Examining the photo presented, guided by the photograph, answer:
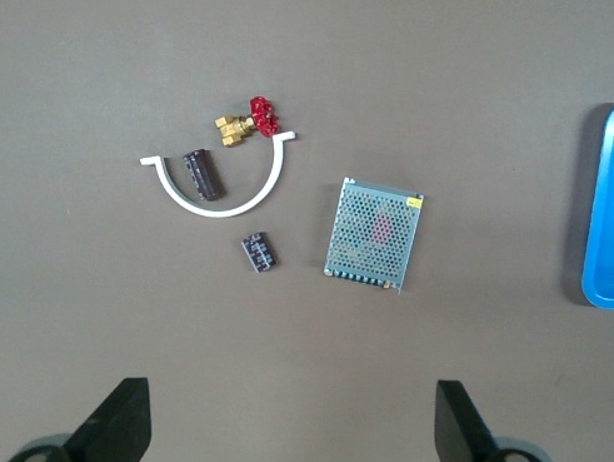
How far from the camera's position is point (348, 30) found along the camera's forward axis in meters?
0.60

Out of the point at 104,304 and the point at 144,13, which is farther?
the point at 104,304

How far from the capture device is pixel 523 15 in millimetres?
590

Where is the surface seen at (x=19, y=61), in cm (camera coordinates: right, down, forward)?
(-37.3, -21.9, 63.3)

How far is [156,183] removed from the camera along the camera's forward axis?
2.120 ft

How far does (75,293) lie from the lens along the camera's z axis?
26.56 inches

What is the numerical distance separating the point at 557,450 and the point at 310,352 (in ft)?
1.23

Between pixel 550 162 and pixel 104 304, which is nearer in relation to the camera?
pixel 550 162

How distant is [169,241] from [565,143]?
1.755ft

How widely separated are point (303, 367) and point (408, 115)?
14.41 inches

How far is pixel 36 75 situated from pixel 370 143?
443 mm

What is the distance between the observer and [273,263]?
63.5 centimetres

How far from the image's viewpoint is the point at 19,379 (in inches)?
27.47

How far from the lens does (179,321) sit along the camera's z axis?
2.205 ft

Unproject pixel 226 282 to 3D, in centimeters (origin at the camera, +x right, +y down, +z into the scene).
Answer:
(-10.8, 6.9, 66.0)

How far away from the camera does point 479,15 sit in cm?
59.3

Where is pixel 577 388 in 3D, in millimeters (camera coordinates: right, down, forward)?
(372, 217, 655)

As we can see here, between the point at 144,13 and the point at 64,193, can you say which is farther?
the point at 64,193

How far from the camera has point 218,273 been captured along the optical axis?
659mm

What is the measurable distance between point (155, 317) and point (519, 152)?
53.3 cm

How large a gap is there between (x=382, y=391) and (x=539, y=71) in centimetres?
46.9
